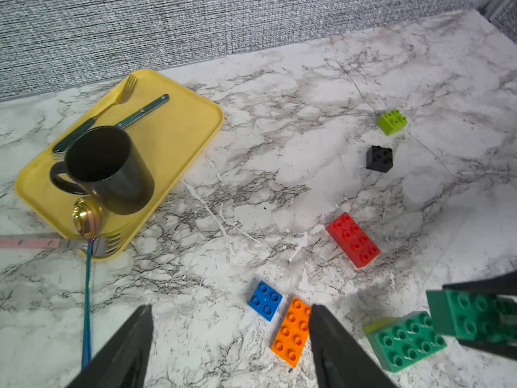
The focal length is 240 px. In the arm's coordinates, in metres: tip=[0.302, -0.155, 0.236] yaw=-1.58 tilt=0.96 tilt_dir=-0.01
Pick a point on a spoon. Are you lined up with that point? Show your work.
Spoon: at (87, 213)
Going straight down, the gripper lands at: (226, 317)
Gap right in the picture ≈ -0.184 m
Gap up in the picture ≈ 0.114 m
Picture right, in the arm's axes = (cos(yaw), sin(yaw)) = (cos(-1.58), sin(-1.58)) = (-0.009, -1.000)
Picture up, in the arm's axes = (-sin(yaw), cos(yaw)) = (1.000, -0.009)
Move = gap right · picture right + gap up · picture up = -0.184 · (-0.009, -1.000) + 0.114 · (1.000, -0.009) = (0.116, 0.183) m
Goal = tip + move = (0.302, -0.155) + (0.116, 0.183) = (0.418, 0.028) m
Distance to move = √(0.116² + 0.183²) = 0.217 m
Lined up (within 0.02 m)? 0.217 ≥ 0.02, so no
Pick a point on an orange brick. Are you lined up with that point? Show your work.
Orange brick: at (294, 332)
Going straight down, the gripper lands at: (226, 317)
Gap right in the picture ≈ 0.078 m
Gap up in the picture ≈ -0.014 m
Picture right, in the arm's axes = (cos(yaw), sin(yaw)) = (cos(-1.58), sin(-1.58)) = (-0.009, -1.000)
Picture up, in the arm's axes = (-sin(yaw), cos(yaw)) = (1.000, -0.009)
Move = gap right · picture right + gap up · picture up = 0.078 · (-0.009, -1.000) + (-0.014) · (1.000, -0.009) = (-0.015, -0.078) m
Goal = tip + move = (0.302, -0.155) + (-0.015, -0.078) = (0.287, -0.233) m
Distance to move = √((-0.015)² + (-0.078)²) = 0.079 m
Lined up (within 0.02 m)? 0.079 ≥ 0.02, so no
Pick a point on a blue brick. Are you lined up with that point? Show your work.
Blue brick: at (265, 300)
Going straight down, the gripper lands at: (226, 317)
Gap right in the picture ≈ 0.046 m
Gap up in the picture ≈ 0.016 m
Picture right, in the arm's axes = (cos(yaw), sin(yaw)) = (cos(-1.58), sin(-1.58)) = (-0.009, -1.000)
Picture up, in the arm's axes = (-sin(yaw), cos(yaw)) = (1.000, -0.009)
Move = gap right · picture right + gap up · picture up = 0.046 · (-0.009, -1.000) + 0.016 · (1.000, -0.009) = (0.016, -0.046) m
Goal = tip + move = (0.302, -0.155) + (0.016, -0.046) = (0.318, -0.201) m
Distance to move = √(0.016² + (-0.046)²) = 0.049 m
Lined up (within 0.02 m)? 0.049 ≥ 0.02, so no
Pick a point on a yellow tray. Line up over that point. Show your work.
Yellow tray: at (172, 134)
Going straight down, the gripper lands at: (226, 317)
Gap right in the picture ≈ -0.092 m
Gap up in the picture ≈ 0.259 m
Picture right, in the arm's axes = (cos(yaw), sin(yaw)) = (cos(-1.58), sin(-1.58)) = (-0.009, -1.000)
Picture up, in the arm's axes = (-sin(yaw), cos(yaw)) = (1.000, -0.009)
Move = gap right · picture right + gap up · picture up = -0.092 · (-0.009, -1.000) + 0.259 · (1.000, -0.009) = (0.260, 0.090) m
Goal = tip + move = (0.302, -0.155) + (0.260, 0.090) = (0.562, -0.065) m
Distance to move = √(0.260² + 0.090²) = 0.275 m
Lined up to begin with (within 0.02 m)? 0.275 ≥ 0.02, so no
